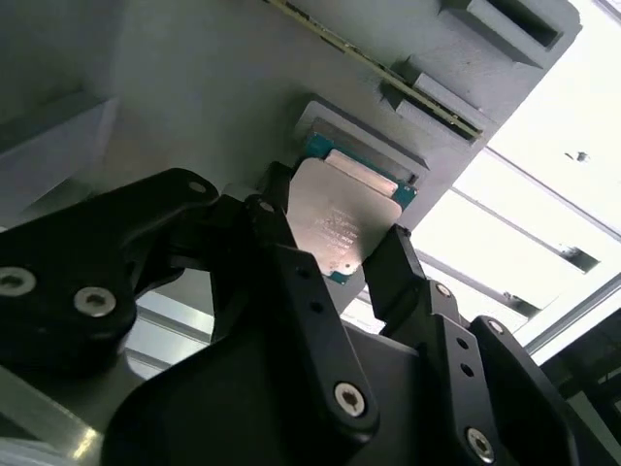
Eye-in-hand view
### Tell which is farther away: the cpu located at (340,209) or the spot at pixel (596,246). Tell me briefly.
My answer is the spot at pixel (596,246).

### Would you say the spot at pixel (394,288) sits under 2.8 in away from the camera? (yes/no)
No.

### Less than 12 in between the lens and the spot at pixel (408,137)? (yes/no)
Yes.

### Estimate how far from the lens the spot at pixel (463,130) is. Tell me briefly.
5.4 in or so.

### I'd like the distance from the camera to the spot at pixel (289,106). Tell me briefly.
Roughly 6.1 in.

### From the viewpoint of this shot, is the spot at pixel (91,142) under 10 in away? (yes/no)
Yes.

